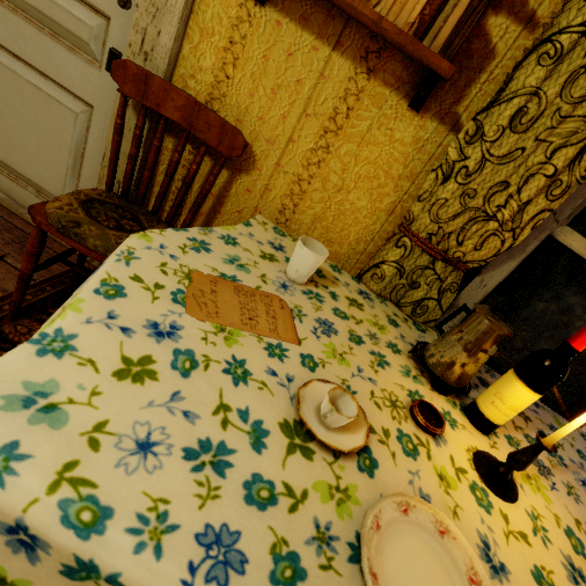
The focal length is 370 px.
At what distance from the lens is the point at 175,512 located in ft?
1.78

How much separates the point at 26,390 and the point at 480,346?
3.79ft

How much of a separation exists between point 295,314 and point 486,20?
1.15 m

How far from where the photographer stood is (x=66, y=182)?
2064 mm

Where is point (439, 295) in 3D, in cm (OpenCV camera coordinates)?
(60, 2, 149)

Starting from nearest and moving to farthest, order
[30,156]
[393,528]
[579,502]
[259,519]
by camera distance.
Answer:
1. [259,519]
2. [393,528]
3. [579,502]
4. [30,156]

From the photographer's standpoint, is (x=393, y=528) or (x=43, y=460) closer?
(x=43, y=460)

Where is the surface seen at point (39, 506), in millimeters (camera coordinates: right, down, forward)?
(-337, 286, 486)

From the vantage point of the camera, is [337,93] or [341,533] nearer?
[341,533]

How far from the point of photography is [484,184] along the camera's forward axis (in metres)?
1.31

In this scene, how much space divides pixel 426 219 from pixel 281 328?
75 cm

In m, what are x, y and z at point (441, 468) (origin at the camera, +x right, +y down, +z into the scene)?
(0.38, 0.45, 0.91)

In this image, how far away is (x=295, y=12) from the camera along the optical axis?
141 centimetres

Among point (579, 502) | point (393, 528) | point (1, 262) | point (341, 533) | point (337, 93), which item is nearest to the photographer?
point (341, 533)

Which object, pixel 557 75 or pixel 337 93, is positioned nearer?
pixel 557 75

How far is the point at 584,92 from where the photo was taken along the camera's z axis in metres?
1.14

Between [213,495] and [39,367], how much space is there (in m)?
0.36

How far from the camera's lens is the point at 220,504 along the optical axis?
584mm

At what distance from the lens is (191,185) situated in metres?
1.80

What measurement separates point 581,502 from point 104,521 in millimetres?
1367

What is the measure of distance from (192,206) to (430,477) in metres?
1.38

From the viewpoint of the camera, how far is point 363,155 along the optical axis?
1.53m

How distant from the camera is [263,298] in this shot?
1110 mm
